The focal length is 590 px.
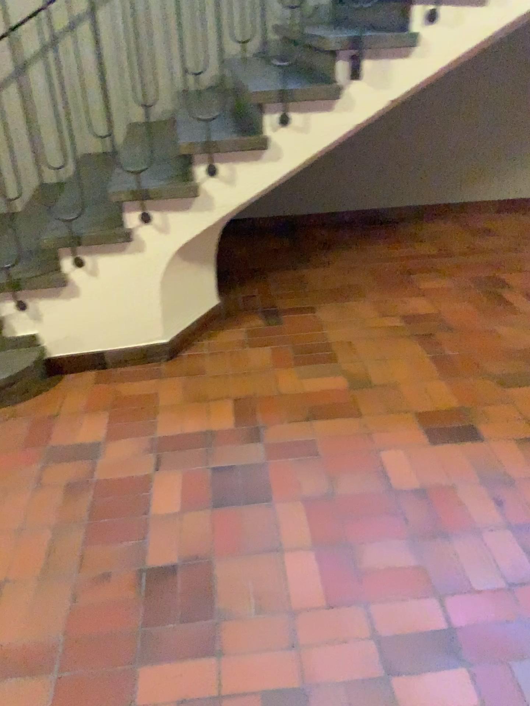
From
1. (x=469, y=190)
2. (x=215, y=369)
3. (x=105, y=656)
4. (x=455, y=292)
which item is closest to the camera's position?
(x=105, y=656)

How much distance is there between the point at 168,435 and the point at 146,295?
0.68m

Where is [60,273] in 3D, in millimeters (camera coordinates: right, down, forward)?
(-859, -306, 2475)

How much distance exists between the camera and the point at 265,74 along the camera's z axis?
2.71 m

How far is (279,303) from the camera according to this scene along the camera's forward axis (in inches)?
127

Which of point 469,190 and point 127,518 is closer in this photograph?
point 127,518

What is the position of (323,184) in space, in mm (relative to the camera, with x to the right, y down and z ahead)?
(424, -1153, 4199)

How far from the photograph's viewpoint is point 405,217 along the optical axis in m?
4.35

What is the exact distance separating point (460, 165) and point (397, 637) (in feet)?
11.8

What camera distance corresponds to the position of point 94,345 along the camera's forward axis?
2682 millimetres

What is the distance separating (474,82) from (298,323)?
2285 millimetres

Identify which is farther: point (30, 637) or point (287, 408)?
point (287, 408)

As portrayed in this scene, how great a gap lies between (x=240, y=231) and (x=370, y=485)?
2630mm

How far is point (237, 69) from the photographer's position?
2807mm

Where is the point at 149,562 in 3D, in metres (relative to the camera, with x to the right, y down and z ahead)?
(-0.34, 0.65, 1.75)

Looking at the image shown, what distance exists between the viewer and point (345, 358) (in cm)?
270

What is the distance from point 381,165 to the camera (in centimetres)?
420

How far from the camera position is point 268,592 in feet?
5.39

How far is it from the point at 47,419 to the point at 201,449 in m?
0.68

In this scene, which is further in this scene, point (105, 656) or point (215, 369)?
point (215, 369)

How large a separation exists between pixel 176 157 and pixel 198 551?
5.03 ft

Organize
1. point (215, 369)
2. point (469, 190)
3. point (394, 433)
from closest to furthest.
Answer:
point (394, 433), point (215, 369), point (469, 190)

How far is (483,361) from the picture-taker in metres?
2.64
